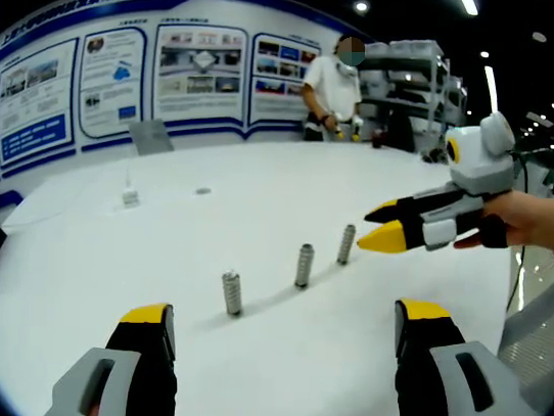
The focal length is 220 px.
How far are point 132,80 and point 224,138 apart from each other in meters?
1.182

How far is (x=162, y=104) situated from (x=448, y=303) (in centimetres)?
226.5

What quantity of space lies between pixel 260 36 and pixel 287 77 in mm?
611

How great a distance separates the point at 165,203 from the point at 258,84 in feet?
7.023

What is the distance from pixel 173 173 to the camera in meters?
0.615

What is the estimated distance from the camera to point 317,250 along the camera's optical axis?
31.0cm

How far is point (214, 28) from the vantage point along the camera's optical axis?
154.2 centimetres

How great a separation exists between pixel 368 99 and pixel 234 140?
1688 millimetres

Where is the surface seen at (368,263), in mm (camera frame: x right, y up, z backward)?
(131, -80, -284)

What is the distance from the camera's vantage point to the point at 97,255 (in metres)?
0.243

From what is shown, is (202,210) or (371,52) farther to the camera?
(371,52)

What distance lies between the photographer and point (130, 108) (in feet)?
4.981

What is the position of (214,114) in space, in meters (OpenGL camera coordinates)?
(-0.649, 0.952, -2.015)

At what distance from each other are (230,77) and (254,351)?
2324 millimetres

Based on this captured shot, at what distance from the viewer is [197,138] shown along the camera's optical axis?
204.1 centimetres

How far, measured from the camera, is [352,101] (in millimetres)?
1499

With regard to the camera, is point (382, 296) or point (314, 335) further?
point (382, 296)

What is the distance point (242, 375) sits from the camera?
0.456ft

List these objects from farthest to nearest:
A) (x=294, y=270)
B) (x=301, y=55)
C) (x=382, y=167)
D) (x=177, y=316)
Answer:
(x=301, y=55)
(x=382, y=167)
(x=294, y=270)
(x=177, y=316)

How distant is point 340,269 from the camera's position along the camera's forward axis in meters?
0.273

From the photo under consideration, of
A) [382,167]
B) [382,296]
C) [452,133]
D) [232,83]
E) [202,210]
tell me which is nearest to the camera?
[452,133]

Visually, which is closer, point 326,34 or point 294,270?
point 294,270

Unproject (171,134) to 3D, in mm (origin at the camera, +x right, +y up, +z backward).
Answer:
(-1047, 721, -1870)
